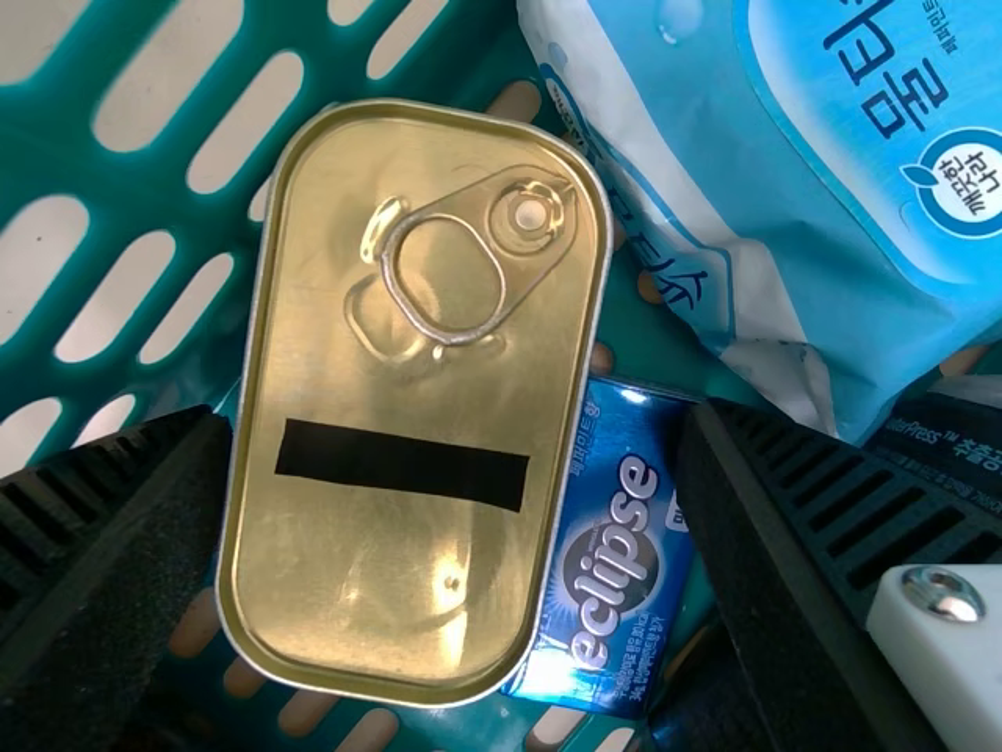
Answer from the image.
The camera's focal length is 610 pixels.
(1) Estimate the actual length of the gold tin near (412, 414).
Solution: 3.9 inches
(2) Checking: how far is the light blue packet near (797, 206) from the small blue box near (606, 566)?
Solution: 3.3 inches
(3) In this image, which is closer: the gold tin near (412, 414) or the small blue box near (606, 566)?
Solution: The gold tin
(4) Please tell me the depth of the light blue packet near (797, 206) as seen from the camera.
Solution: 4.4 inches
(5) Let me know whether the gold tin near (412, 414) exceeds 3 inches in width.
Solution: No
